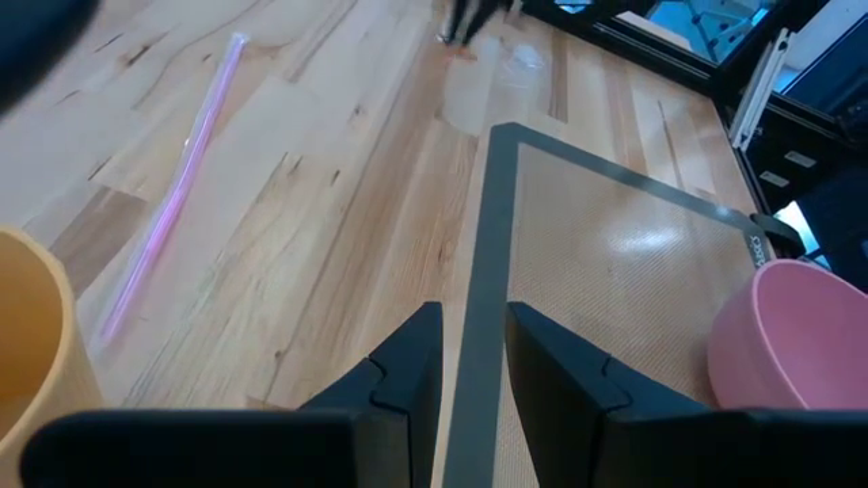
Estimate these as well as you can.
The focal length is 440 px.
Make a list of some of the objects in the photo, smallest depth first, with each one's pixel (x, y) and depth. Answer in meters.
1. pink plastic straw: [163, 221], 0.247 m
2. pink cup: [795, 335], 0.344 m

